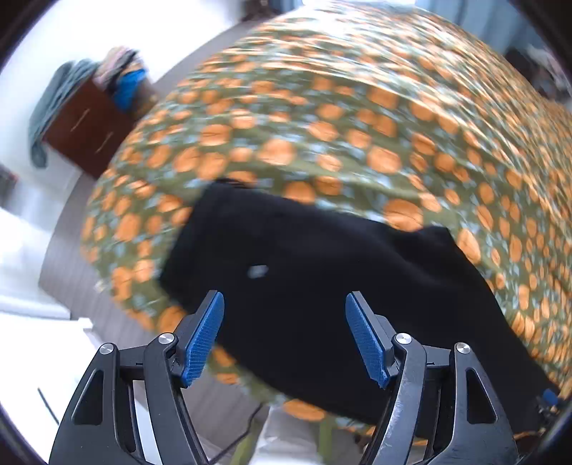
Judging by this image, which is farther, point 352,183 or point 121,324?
point 121,324

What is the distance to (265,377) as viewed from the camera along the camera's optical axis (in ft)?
0.682

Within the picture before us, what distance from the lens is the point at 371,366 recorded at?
7.2 cm

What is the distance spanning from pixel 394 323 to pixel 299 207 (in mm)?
172

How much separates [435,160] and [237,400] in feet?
2.824

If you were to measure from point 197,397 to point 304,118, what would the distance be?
908 mm

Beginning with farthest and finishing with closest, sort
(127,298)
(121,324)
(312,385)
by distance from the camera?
(121,324) → (127,298) → (312,385)

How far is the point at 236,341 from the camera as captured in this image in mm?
221

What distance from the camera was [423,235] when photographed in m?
0.217

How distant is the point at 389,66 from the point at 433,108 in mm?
167

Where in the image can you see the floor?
[61, 258]

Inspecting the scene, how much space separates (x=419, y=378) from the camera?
49 millimetres

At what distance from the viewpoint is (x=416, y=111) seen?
289 millimetres

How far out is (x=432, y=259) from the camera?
21.2cm

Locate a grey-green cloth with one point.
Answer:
[47,107]

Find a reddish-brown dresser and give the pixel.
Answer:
(89, 122)

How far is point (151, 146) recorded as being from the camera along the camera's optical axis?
1.153 feet

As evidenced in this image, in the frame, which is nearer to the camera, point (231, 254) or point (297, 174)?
point (231, 254)

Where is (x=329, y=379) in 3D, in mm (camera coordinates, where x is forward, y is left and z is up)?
(197, -50, -154)

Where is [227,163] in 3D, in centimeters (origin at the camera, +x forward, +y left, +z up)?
(30.5, 8.2, 10.7)
